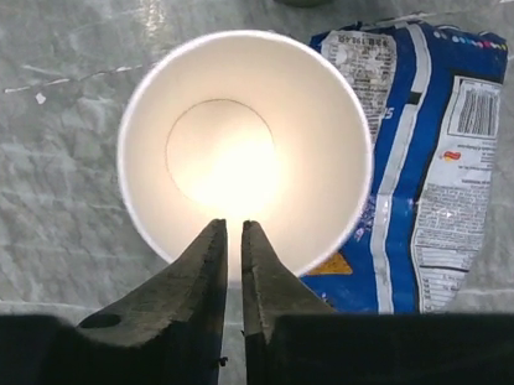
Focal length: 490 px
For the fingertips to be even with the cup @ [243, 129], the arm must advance 7.4 centimetres.
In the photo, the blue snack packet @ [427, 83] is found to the right of the gripper.
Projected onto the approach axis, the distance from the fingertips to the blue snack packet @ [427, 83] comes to 16.8 centimetres.
